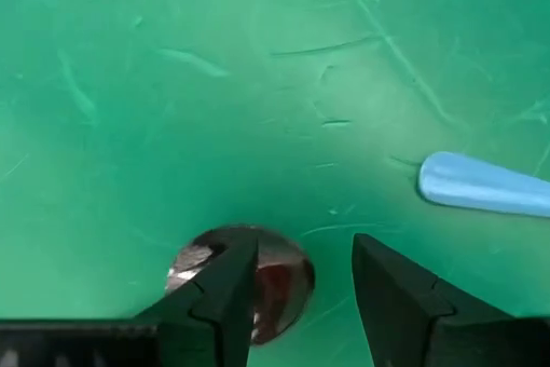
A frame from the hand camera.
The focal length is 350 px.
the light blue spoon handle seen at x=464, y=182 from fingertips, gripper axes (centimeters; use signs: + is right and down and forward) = [6, -1, 3]
